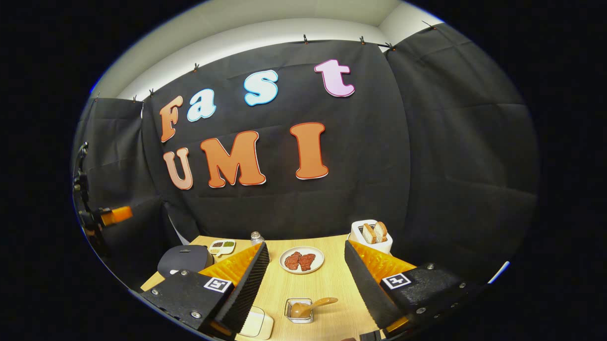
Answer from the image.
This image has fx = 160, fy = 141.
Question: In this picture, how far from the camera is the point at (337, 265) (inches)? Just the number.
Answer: 20.3

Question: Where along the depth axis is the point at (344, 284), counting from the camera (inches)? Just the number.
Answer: 15.6

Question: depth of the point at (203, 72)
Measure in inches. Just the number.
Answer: 26.8

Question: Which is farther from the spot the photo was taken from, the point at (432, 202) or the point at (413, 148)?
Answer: point at (413, 148)

